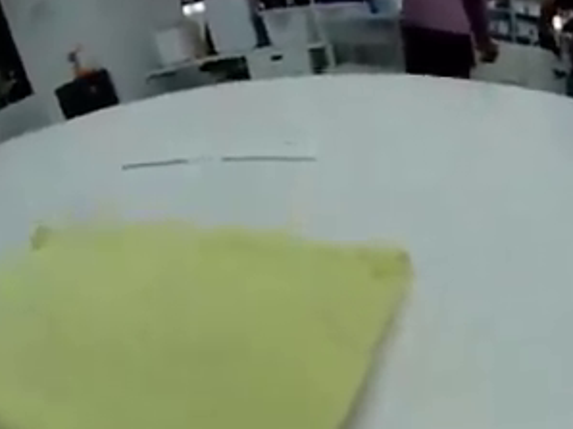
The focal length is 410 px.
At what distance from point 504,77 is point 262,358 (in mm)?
2273

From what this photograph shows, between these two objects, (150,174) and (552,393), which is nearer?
(552,393)

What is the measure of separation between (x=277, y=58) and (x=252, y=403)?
2443 millimetres

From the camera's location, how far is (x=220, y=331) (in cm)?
21.7

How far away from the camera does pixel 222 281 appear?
260mm

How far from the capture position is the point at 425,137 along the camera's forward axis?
1.608 feet

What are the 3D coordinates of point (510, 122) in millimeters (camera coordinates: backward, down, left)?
(-553, -164, -341)

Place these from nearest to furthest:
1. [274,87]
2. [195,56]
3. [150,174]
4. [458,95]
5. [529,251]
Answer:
1. [529,251]
2. [150,174]
3. [458,95]
4. [274,87]
5. [195,56]

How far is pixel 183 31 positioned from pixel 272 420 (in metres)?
2.796

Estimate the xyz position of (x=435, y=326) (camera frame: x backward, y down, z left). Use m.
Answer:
(-0.210, 0.056, -0.084)

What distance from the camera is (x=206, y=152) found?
0.543 metres

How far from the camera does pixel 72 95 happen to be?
2591 millimetres

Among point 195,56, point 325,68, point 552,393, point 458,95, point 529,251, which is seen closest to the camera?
point 552,393

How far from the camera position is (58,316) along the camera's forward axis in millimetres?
254

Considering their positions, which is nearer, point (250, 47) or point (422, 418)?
point (422, 418)

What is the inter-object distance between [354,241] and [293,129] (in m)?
0.314

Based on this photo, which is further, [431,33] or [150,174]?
[431,33]

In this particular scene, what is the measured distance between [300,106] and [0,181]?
0.670m

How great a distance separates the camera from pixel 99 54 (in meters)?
2.597

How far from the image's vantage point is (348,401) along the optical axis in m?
0.168

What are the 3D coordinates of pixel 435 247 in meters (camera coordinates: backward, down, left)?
(-0.278, 0.018, -0.106)

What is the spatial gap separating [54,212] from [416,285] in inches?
17.50

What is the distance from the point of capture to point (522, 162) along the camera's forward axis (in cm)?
41.0
